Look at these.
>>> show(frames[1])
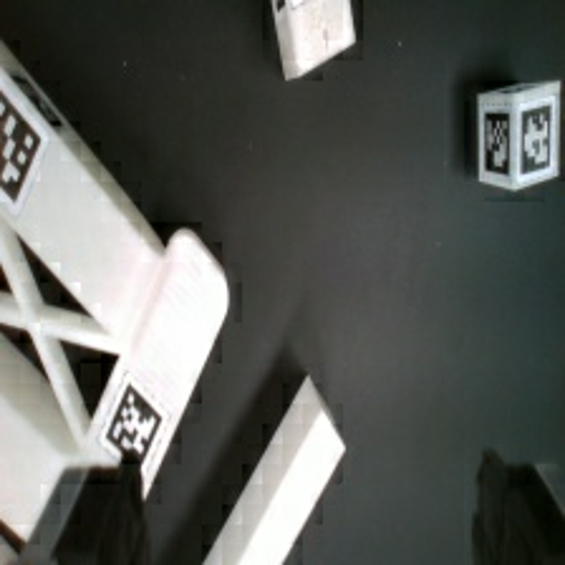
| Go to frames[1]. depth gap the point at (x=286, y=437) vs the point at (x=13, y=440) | 0.05 m |
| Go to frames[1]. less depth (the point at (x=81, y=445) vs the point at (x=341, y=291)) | The point at (x=81, y=445) |
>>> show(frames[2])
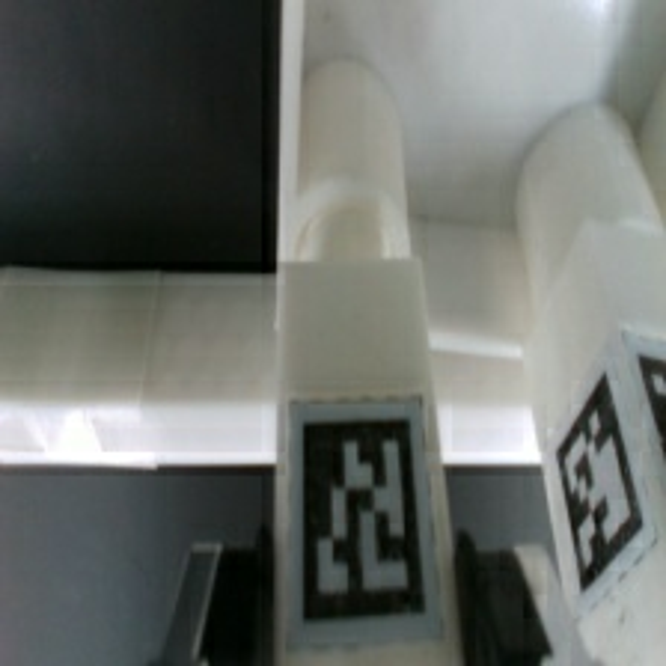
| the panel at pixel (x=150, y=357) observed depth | 0.14 m |
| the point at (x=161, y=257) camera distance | 0.15 m |
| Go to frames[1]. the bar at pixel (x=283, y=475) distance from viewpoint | 0.22 m |
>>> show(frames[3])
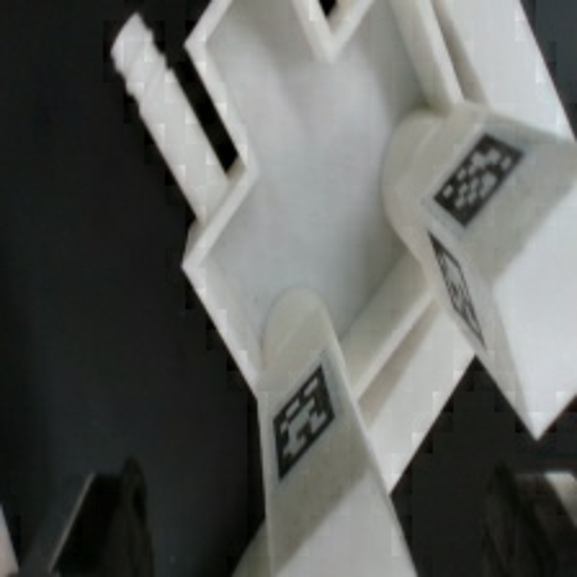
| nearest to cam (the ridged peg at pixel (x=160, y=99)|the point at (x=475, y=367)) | The ridged peg at pixel (x=160, y=99) |
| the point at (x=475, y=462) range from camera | 0.22 m |
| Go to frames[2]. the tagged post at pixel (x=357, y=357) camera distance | 0.08 m |
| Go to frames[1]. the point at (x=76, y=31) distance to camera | 0.20 m |
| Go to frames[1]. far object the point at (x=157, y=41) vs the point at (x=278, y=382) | The point at (x=278, y=382) |
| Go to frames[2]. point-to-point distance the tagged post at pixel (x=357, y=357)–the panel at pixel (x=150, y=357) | 0.08 m |
